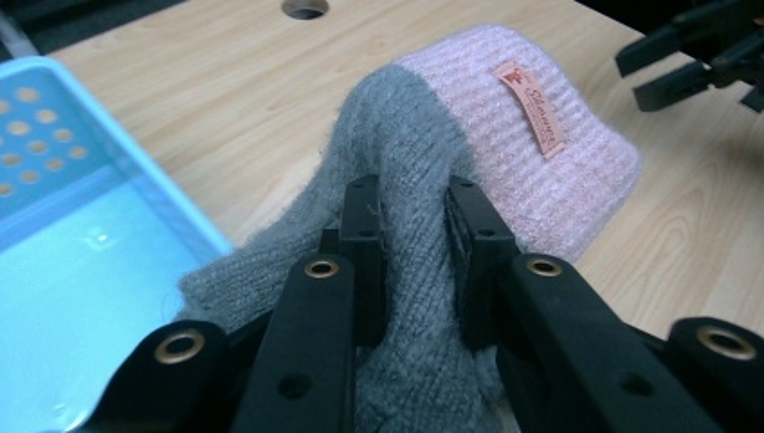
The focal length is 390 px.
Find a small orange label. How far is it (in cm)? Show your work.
Location: (510, 73)
Edge pixels: (507, 64), (559, 150)
Span in the image = sqrt((559 - 507)^2 + (150 - 64)^2) = 100 px
True span: about 3.5 cm
Depth = focal length * true span / span in the image = 390 * 3.5 / 100 = 13.7 cm
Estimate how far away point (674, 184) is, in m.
0.316
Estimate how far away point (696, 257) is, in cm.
27.8
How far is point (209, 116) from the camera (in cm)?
31.7
